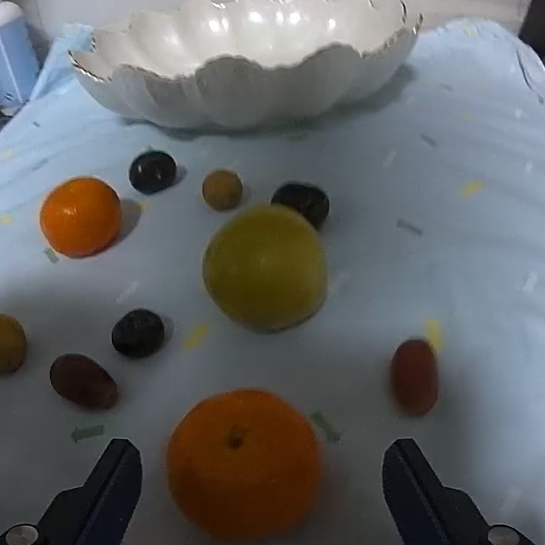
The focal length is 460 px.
### Would sliding the red date at (413, 377) a little leftward in the image bring it nearer to the green-yellow pear at (265, 266)?
(A) no
(B) yes
(B)

### If the red date at (413, 377) stays put and the green-yellow pear at (265, 266) is nudged so they separate, which way is the green-yellow pear at (265, 266) nudged, left or right, as the camera sees it?
(A) left
(B) right
(A)

